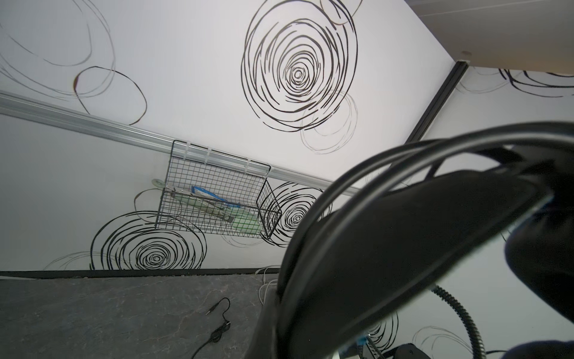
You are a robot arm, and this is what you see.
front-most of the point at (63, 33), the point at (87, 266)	The point at (63, 33)
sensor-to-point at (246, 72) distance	48.3 centimetres
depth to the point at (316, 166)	69.8 centimetres
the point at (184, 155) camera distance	49.3 centimetres
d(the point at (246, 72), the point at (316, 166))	35.5 centimetres
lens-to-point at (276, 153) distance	62.0 centimetres
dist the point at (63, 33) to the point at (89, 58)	4.4 centimetres
